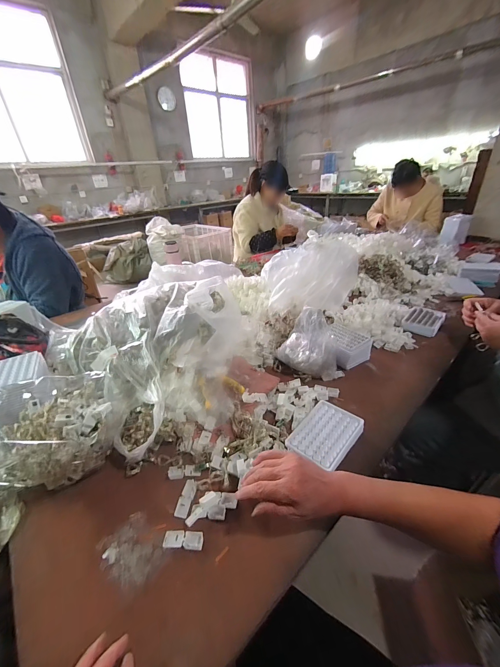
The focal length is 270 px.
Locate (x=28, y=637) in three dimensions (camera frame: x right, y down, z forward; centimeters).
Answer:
(-26.2, 36.0, 32.2)

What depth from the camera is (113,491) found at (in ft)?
1.569

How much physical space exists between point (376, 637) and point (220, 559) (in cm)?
80.3

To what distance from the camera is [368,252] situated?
133.6 cm

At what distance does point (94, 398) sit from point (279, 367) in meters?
0.437

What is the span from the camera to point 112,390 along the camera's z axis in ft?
1.876

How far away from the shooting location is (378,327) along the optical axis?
0.856 meters

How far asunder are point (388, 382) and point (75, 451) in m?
0.668

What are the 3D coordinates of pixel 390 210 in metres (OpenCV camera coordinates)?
(1.152, -1.007, 2.233)

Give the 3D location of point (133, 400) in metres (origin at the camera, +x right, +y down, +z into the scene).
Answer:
(-0.247, 0.143, 0.578)

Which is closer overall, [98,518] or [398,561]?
[98,518]

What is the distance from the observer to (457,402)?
817mm

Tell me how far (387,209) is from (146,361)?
2.410 metres

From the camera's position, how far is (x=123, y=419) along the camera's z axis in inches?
21.29

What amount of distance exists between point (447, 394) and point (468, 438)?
0.132 m

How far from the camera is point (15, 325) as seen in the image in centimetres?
78.9

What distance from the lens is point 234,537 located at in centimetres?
39.6

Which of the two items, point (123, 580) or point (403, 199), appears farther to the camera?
point (403, 199)

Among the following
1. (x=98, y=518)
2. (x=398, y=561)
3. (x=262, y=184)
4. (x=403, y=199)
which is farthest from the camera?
(x=403, y=199)

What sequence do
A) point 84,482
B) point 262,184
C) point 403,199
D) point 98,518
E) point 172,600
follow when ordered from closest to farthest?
1. point 172,600
2. point 98,518
3. point 84,482
4. point 262,184
5. point 403,199

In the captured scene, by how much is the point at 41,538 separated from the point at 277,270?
844mm

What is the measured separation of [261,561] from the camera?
37.2cm
